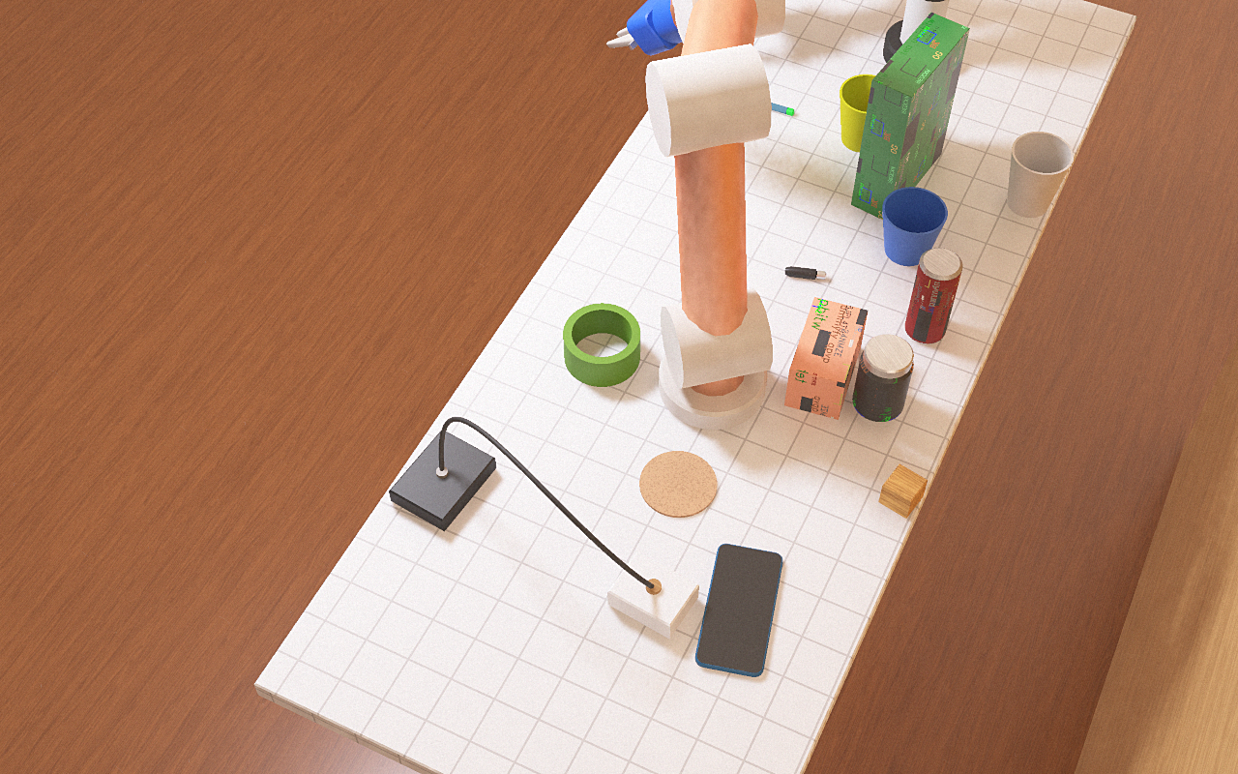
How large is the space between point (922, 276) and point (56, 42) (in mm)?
2626

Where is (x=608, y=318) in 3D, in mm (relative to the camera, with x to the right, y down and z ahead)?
(-13, -87, 2001)

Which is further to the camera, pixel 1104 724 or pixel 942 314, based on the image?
pixel 1104 724

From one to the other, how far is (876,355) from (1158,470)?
1386 mm

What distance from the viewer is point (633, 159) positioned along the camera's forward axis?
2214 millimetres

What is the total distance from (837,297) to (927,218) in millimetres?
168

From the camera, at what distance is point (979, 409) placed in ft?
10.223

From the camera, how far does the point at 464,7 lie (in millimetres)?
3845

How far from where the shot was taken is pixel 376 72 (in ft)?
12.162

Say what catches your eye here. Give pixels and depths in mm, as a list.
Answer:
- jar (883, 377): 1867 mm
- cup (1037, 172): 2063 mm

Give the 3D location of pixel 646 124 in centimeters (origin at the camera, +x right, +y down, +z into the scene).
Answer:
(4.0, -37.9, 225.5)

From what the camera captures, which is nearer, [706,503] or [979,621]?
[706,503]

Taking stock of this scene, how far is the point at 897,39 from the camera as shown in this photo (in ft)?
7.581

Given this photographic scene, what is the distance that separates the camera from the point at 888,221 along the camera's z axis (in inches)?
80.23

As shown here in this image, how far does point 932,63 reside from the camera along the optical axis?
1.993 m

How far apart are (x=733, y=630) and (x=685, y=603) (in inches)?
2.49

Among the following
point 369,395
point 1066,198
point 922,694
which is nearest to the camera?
point 922,694

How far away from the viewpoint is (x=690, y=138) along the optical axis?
65.11 inches
